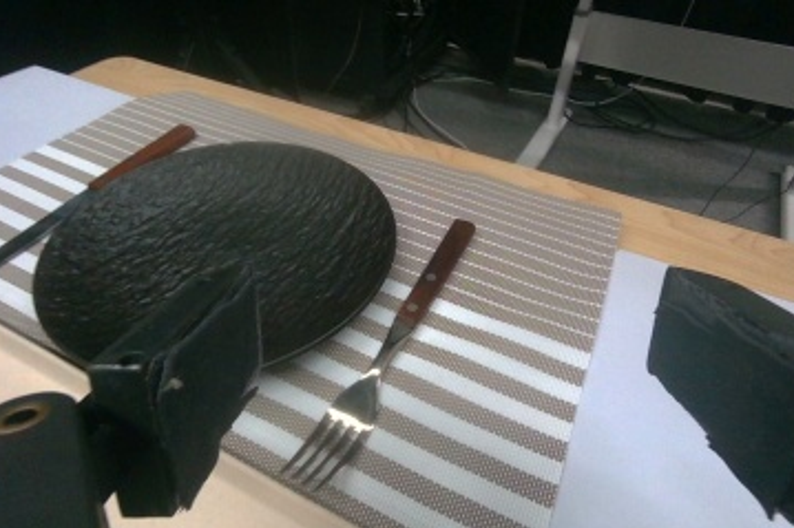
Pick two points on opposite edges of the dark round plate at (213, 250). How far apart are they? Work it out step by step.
Physical size ~ 20.4 cm
Edge pixels: (43, 251), (395, 255)
Apparent size = sqrt((395 - 43)**2 + (255 - 251)**2) = 352 px
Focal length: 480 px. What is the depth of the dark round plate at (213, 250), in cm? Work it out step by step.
Depth = focal length * physical size / apparent size = 480 * 20.4 / 352 = 27.8 cm
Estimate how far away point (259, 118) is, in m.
0.46
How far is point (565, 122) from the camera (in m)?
1.68
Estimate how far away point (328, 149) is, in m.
0.41
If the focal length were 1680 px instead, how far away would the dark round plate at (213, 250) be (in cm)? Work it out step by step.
Depth = focal length * physical size / apparent size = 1680 * 20.4 / 352 = 97.4 cm
